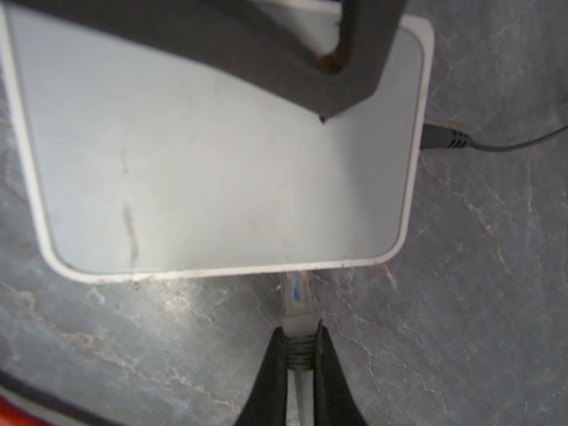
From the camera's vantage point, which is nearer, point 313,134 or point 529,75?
point 313,134

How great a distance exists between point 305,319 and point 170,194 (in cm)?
6.1

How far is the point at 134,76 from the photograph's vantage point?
5.8 centimetres

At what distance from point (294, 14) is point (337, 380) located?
0.302ft

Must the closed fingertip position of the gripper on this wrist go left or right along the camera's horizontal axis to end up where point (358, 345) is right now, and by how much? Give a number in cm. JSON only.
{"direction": "right", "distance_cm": 3.2}

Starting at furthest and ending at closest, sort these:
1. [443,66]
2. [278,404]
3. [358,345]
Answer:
1. [358,345]
2. [443,66]
3. [278,404]

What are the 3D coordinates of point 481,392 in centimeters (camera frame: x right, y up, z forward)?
(12.2, -10.4, 14.3)

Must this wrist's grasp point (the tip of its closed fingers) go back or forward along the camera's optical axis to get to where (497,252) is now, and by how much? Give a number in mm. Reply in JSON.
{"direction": "forward", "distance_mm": 21}

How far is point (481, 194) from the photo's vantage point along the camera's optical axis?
0.11 metres

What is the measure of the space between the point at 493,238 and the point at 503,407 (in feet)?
0.40

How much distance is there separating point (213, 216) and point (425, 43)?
0.249ft

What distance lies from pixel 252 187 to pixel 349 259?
0.127ft

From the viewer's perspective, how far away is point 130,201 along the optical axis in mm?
65

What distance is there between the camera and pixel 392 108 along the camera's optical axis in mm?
68

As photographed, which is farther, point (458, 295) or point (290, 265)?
point (458, 295)

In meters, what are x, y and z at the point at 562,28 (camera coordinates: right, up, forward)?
(0.118, 0.073, 0.091)

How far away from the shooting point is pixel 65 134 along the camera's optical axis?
0.06 metres

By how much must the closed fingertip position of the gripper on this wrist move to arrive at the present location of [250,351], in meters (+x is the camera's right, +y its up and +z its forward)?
(-0.019, -0.010, 0.013)

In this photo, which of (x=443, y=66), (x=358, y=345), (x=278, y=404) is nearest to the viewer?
(x=278, y=404)

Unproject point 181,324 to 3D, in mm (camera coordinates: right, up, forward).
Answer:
(-41, -42, 100)

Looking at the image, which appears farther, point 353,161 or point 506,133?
point 506,133

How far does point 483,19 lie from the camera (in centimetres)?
8.6

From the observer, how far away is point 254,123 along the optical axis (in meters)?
0.06

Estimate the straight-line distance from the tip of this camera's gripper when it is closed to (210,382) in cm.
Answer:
4.5

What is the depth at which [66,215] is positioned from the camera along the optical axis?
0.209ft

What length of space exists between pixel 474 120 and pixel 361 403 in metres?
0.14

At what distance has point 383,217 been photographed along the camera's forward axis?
0.08 m
